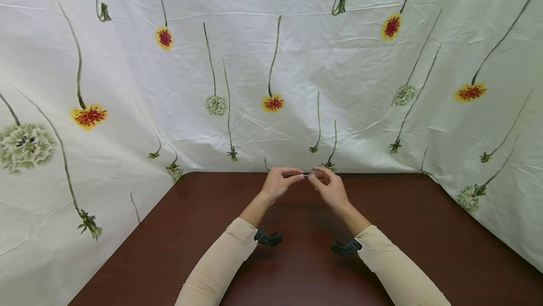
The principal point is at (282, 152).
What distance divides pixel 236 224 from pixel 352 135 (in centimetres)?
50.9

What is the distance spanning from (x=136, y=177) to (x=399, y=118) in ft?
2.79

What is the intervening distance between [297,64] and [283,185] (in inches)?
14.85

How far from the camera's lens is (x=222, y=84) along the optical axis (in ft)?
2.09

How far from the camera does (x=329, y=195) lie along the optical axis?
51.4 centimetres

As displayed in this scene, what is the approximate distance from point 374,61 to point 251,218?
0.56 metres

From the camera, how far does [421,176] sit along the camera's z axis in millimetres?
854

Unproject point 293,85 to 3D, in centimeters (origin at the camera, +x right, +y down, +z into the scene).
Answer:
(3.4, -22.1, 60.6)

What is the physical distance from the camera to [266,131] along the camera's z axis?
2.327ft

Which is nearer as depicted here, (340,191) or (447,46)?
(340,191)

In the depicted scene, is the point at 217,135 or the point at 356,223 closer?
the point at 356,223

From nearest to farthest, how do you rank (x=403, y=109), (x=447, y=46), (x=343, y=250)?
(x=343, y=250) → (x=447, y=46) → (x=403, y=109)

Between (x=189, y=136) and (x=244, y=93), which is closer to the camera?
(x=244, y=93)

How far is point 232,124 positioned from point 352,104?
40.6 cm

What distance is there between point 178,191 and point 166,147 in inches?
8.46

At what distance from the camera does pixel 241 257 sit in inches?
16.97

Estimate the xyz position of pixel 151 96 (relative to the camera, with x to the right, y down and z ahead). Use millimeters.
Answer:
(-426, -203, 667)

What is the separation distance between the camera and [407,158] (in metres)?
0.80

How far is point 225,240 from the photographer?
427 millimetres

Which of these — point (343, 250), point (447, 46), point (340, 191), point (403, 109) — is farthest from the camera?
point (403, 109)

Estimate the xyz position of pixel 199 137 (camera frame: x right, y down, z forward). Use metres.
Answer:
(-0.303, -0.065, 0.756)

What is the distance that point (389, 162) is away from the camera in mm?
805

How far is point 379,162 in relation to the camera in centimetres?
79.0
